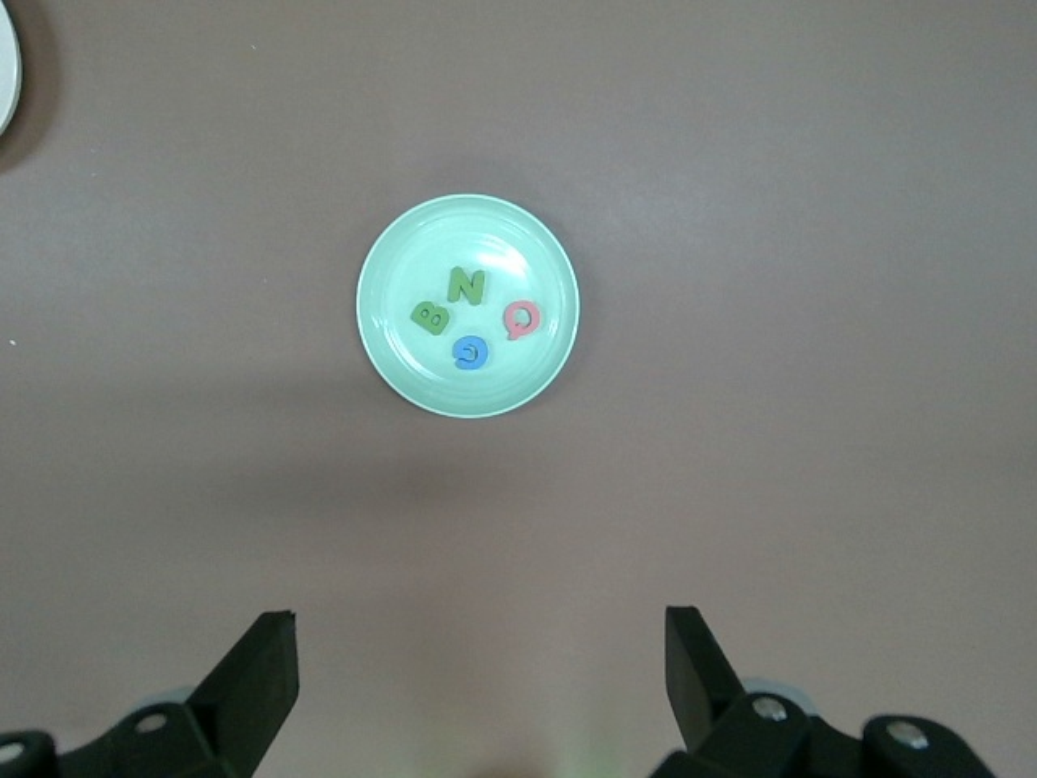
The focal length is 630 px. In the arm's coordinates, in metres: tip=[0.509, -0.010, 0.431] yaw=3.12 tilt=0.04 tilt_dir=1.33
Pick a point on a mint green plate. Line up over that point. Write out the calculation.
Mint green plate: at (465, 290)
Going straight down, the gripper lands at: (510, 384)
Gap right in the picture ≈ -0.040 m
Gap up in the picture ≈ 0.086 m
Picture right, in the arm's axes = (cos(yaw), sin(yaw)) = (cos(3.12), sin(3.12)) = (-1.000, 0.022)
Picture up, in the arm's axes = (-sin(yaw), cos(yaw)) = (-0.022, -1.000)
Move = gap right · picture right + gap up · picture up = -0.040 · (-1.000, 0.022) + 0.086 · (-0.022, -1.000) = (0.038, -0.087) m
New position = tip + move = (0.509, -0.010) + (0.038, -0.087) = (0.547, -0.097) m
Length of the move = √(0.038² + (-0.087)²) = 0.095 m
Lined up to begin with (within 0.02 m)? 0.095 ≥ 0.02, so no
